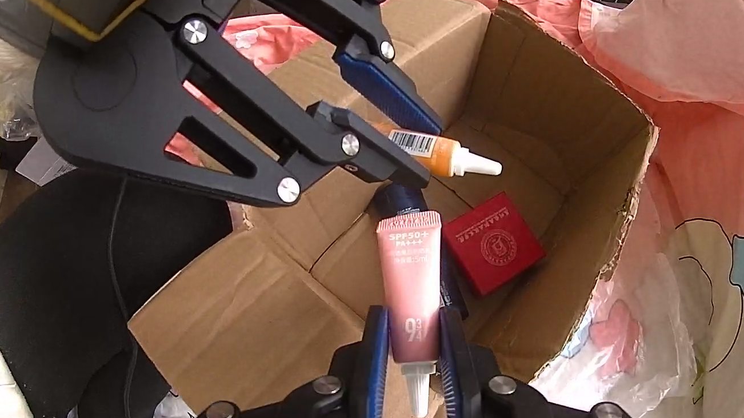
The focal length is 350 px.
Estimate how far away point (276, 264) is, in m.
0.16
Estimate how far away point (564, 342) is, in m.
0.15
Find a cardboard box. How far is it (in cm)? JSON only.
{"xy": [254, 321], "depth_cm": 13.8}
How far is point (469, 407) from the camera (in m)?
0.07
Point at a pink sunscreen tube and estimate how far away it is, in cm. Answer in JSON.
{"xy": [409, 238], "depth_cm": 12.8}
